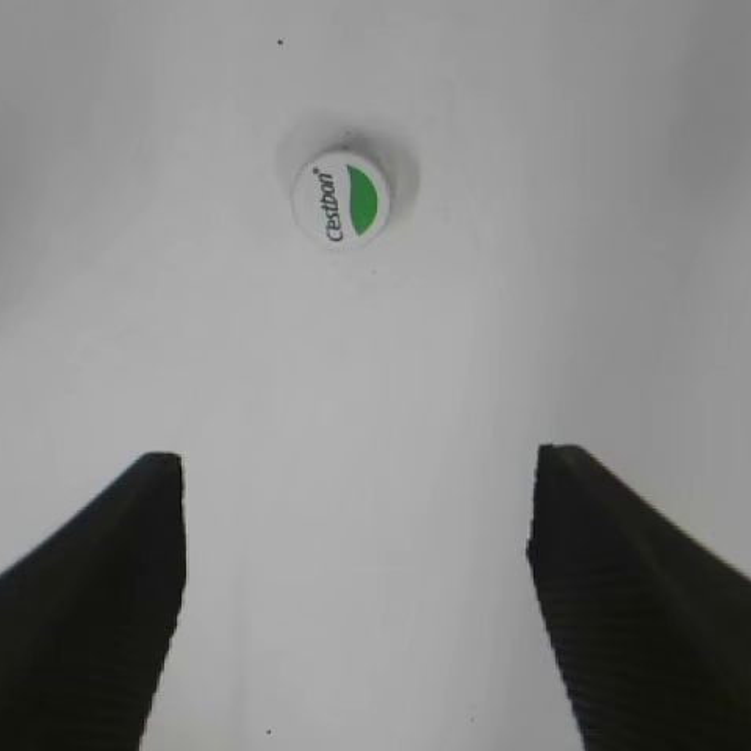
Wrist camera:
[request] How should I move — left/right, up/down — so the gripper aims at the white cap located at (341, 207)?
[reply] 0.3 cm left, 1.5 cm up
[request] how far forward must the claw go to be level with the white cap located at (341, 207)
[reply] 13.1 cm
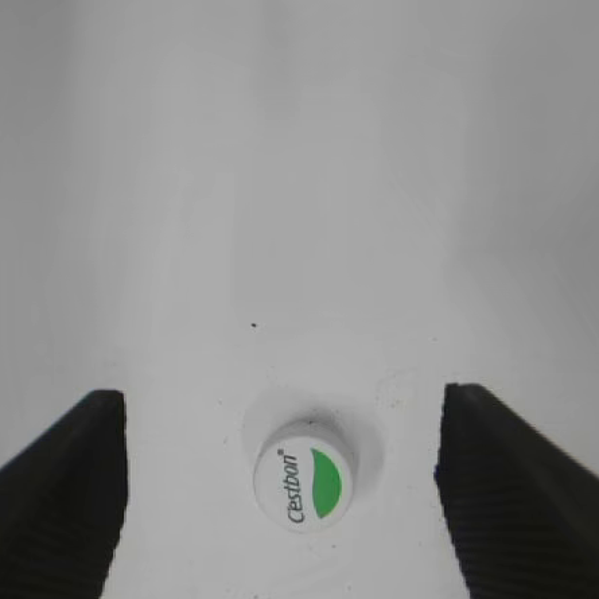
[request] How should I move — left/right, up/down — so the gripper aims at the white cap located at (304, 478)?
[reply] 0.7 cm right, 5.8 cm down
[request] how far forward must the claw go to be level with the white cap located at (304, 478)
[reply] 5.9 cm
